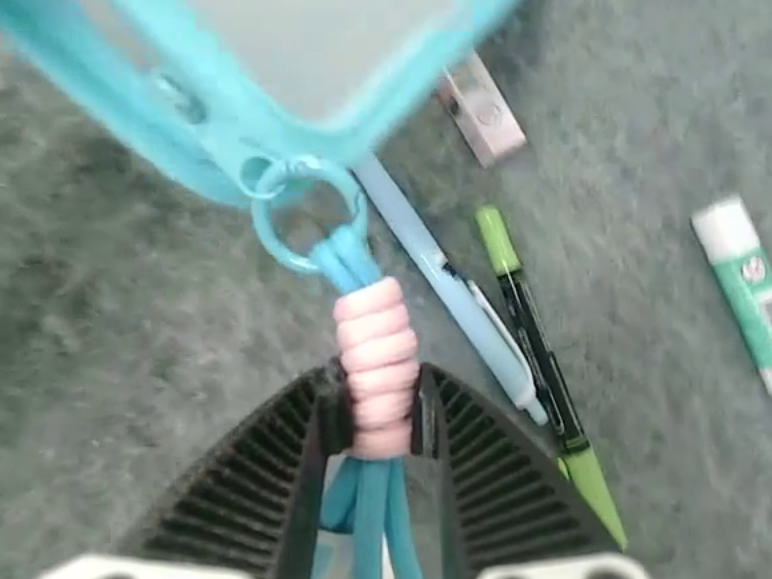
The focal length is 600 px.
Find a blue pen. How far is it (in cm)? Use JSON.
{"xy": [451, 288], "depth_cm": 22.5}
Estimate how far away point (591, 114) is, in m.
0.259
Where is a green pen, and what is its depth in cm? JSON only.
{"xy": [543, 355], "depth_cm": 23.0}
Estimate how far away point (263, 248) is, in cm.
22.3
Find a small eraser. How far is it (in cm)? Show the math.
Position in the image: (484, 110)
Edge pixels: (456, 123), (502, 96)
Span in pixels = sqrt((502 - 456)**2 + (123 - 96)**2) = 53 px
True span ~ 2.1 cm
Depth = focal length * true span / span in pixels = 600 * 2.1 / 53 = 23.8 cm
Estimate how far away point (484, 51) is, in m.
0.256
